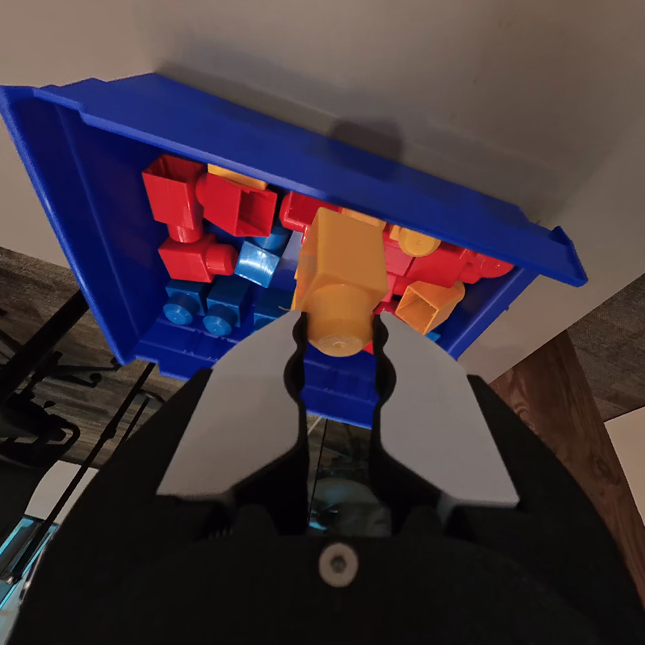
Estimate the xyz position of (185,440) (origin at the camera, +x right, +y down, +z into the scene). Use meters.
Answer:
(-0.030, 0.027, 0.073)

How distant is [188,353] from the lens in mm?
317

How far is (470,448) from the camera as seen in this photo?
69 mm

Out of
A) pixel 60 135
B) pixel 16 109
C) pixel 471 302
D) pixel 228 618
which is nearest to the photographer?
pixel 228 618

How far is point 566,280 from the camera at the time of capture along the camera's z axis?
159 mm

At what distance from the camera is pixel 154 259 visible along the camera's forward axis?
11.59 inches

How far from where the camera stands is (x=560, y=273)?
0.519 feet

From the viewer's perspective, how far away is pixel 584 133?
0.199m

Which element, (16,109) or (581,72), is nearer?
(16,109)

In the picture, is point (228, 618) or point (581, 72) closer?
point (228, 618)

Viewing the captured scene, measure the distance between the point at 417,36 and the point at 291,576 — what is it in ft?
0.803

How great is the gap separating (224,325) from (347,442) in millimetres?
2097

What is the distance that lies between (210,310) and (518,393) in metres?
0.466

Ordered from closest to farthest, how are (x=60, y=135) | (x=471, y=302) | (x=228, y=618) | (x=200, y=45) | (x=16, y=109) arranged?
(x=228, y=618) < (x=16, y=109) < (x=60, y=135) < (x=200, y=45) < (x=471, y=302)

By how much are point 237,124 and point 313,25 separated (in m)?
0.069

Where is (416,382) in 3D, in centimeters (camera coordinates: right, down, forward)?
(2.7, 1.7, 8.8)

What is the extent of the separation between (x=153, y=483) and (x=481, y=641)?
0.060 m

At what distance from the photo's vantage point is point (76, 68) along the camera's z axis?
234 millimetres

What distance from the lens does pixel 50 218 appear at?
19.3cm

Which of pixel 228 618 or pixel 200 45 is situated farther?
pixel 200 45

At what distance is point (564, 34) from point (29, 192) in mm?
410

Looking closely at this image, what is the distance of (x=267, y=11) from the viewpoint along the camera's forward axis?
19.3 centimetres

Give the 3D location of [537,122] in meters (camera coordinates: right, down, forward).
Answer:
(0.133, -0.122, 0.201)
